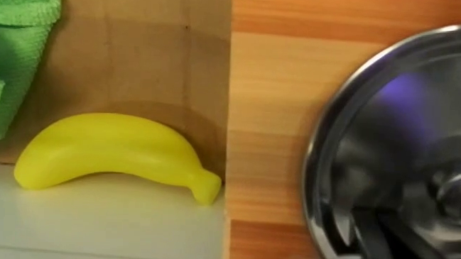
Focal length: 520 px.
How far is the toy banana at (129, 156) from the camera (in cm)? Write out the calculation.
Actual size ≈ 8.4 cm
Edges: (25, 147), (200, 163)
Size in the image = √((200 − 25)² + (163 − 147)²) = 176 px
Depth = focal length × actual size / size in the image = 520 × 8.4 / 176 = 24.8 cm
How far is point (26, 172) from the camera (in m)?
0.251
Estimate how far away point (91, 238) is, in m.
0.210
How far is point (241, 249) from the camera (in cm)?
18.0
